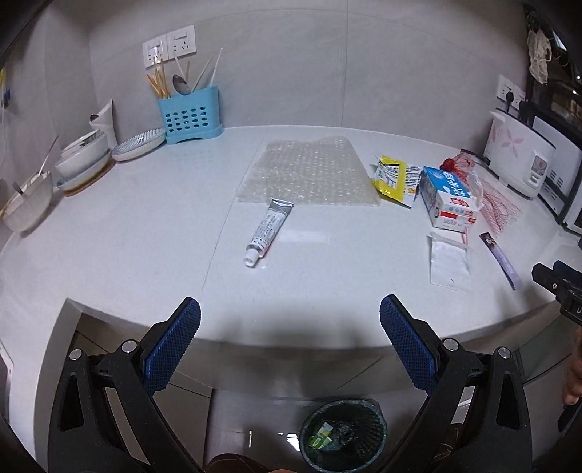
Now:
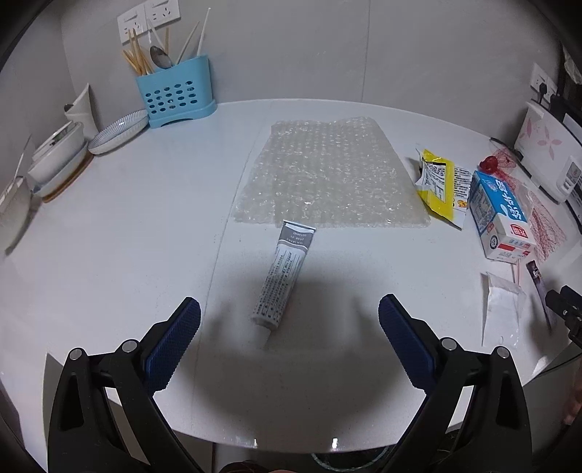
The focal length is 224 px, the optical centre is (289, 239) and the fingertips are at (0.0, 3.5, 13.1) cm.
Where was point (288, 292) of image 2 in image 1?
[272, 234]
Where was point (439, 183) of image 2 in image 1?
[393, 178]
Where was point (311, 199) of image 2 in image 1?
[292, 188]
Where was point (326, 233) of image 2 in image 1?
[301, 207]
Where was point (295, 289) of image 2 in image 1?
[277, 235]
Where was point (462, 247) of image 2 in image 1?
[410, 218]
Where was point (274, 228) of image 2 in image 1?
[265, 205]
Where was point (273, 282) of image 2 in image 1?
[263, 228]
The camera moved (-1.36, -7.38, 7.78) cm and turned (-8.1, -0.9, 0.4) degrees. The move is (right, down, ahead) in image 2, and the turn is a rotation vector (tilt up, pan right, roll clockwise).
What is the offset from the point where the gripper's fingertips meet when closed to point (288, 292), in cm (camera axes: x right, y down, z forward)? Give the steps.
Match in image 1: (272, 234)
Lens distortion: small
With the camera's turn undone = (272, 234) rotated by (8.1, 0.9, -0.4) degrees = (275, 202)
Disparity in y = 202 - 292 = -90 px
Pixels from centre = 202 - 239 = -37 px
Depth = (focal length * move down - pixels from centre * move ahead) / disparity = (224 * (-7.38) - (-37) * 7.78) / (-90) = (-1653.12 - (-287.86)) / (-90) = -1365.26 / (-90) = 15.2 cm
Right of the camera = (x - centre x) * depth / focal length = (288 - 289) * 15.2 / 224 = -0.1 cm
Down from the camera = (y - centre y) * depth / focal length = (292 - 239) * 15.2 / 224 = 3.6 cm
Offset = (right, down, depth) - fingertips = (-0.1, 3.6, 15.2) - (0.0, 3.5, 13.1) = (-0.1, 0.1, 2.1) cm
Between the fingers? no
